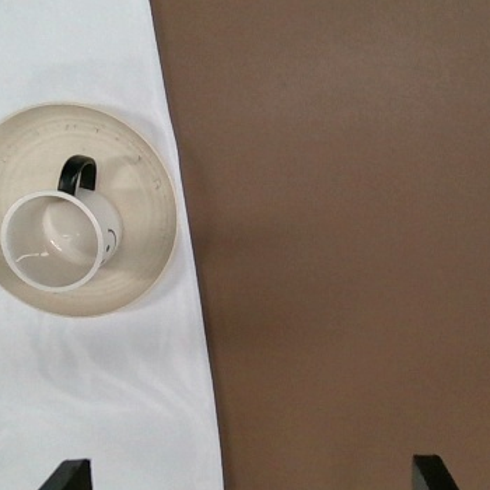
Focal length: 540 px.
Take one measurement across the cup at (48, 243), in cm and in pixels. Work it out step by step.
Actual size ≈ 11.1 cm
Edge pixels: (14, 271), (105, 198)
Size in the image = √((105 − 14)² + (271 − 198)²) = 117 px
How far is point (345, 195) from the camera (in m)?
0.594
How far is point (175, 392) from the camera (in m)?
0.638
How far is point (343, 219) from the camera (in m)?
0.600
